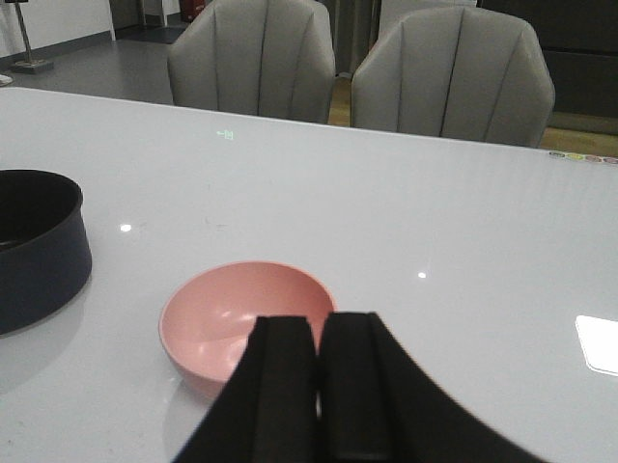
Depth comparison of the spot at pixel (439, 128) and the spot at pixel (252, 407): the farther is the spot at pixel (439, 128).
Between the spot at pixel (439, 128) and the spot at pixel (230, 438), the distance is 121.9 centimeters.
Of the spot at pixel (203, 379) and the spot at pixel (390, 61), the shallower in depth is the spot at pixel (203, 379).
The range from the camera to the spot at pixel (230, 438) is 7.9 centimeters.
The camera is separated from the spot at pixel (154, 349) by 40.9 centimeters.
